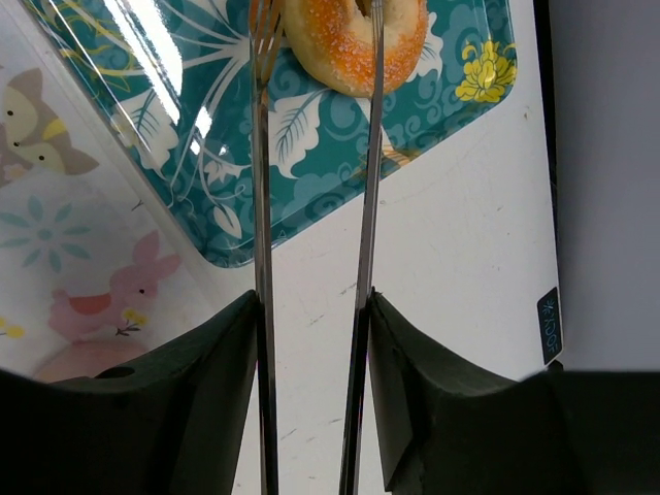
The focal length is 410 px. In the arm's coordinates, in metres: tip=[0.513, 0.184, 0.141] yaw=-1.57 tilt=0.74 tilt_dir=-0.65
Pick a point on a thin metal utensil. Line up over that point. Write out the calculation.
Thin metal utensil: pixel (266, 26)
Spot straight below the gripper: (226, 227)
Error right in the image ~ 0.025 m
Error up in the image ~ 0.111 m
Image right, in the arm's axes = (cos(yaw), sin(yaw)) = (cos(-1.57), sin(-1.57)) = (0.001, -1.000)
Image up, in the arm's axes = (-sin(yaw), cos(yaw)) = (1.000, 0.001)
Move = error right * image right + error up * image up = 0.025 * (0.001, -1.000) + 0.111 * (1.000, 0.001) = (0.111, -0.025) m
Goal = tip + move = (0.513, 0.184) + (0.111, -0.025) = (0.624, 0.159) m
Distance to move = sqrt(0.111**2 + (-0.025)**2) = 0.114 m
Lined up to begin with (within 0.02 m)? 0.114 >= 0.02, so no
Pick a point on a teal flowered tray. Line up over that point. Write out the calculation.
Teal flowered tray: pixel (161, 64)
Spot straight below the gripper: (226, 227)
Error right in the image ~ -0.028 m
Error up in the image ~ 0.090 m
Image right, in the arm's axes = (cos(yaw), sin(yaw)) = (cos(-1.57), sin(-1.57)) = (0.001, -1.000)
Image up, in the arm's axes = (-sin(yaw), cos(yaw)) = (1.000, 0.001)
Move = error right * image right + error up * image up = -0.028 * (0.001, -1.000) + 0.090 * (1.000, 0.001) = (0.090, 0.028) m
Goal = tip + move = (0.513, 0.184) + (0.090, 0.028) = (0.603, 0.212) m
Distance to move = sqrt(0.090**2 + 0.028**2) = 0.094 m
Lined up to begin with (within 0.02 m)? 0.094 >= 0.02, so no
